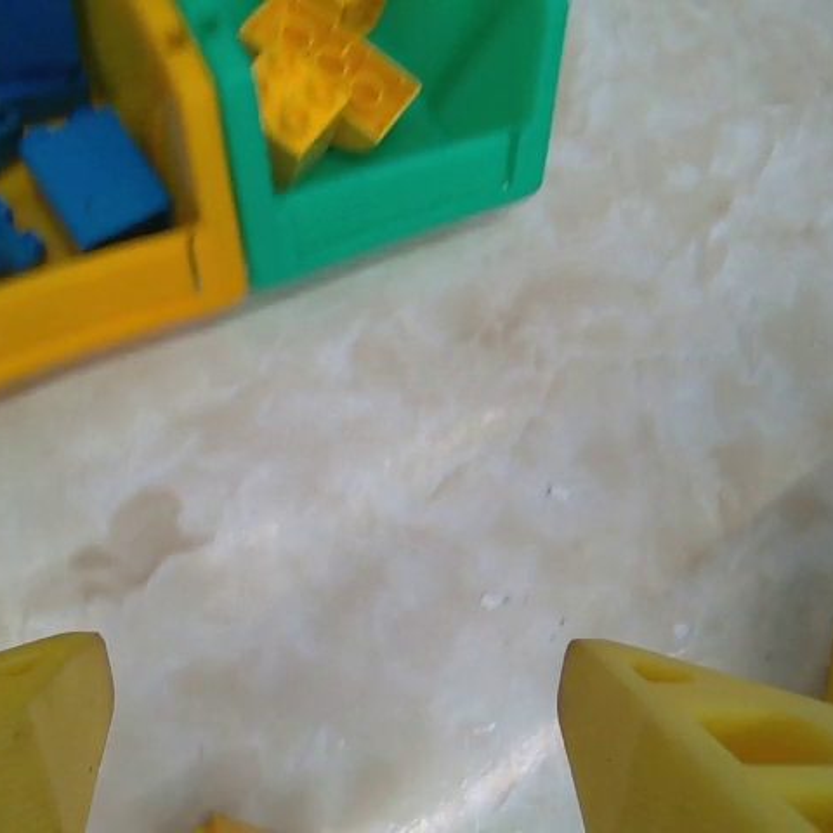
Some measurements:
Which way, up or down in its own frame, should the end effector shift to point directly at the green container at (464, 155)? up
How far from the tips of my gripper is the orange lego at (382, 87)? 8.8 inches
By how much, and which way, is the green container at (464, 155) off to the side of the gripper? 1.7 inches to the right
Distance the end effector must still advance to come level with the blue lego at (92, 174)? 6.1 inches
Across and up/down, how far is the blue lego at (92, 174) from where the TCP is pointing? 3.0 inches to the left, then 1.9 inches up
